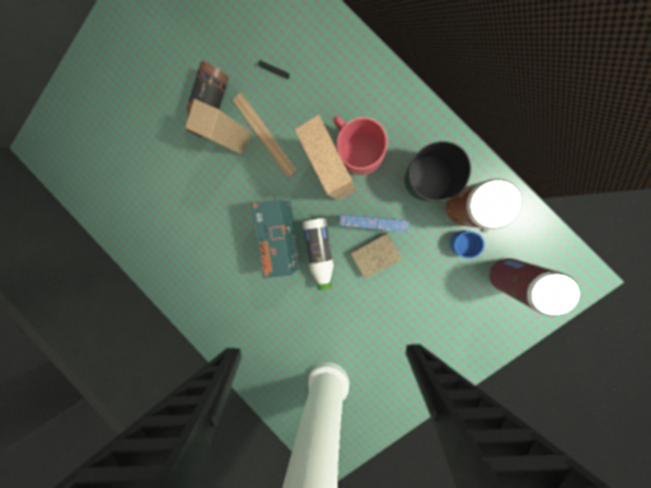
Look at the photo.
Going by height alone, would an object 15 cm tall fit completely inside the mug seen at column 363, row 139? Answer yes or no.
no
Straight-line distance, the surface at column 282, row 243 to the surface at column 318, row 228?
7 cm
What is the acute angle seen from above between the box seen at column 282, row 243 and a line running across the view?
82 degrees
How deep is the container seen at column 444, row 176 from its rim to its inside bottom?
8 cm
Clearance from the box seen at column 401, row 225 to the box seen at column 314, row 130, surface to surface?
3 cm
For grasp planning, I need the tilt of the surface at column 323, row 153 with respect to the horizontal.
0 degrees
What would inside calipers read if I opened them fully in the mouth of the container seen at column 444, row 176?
9 cm
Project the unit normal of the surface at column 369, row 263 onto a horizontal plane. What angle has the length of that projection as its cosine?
90 degrees
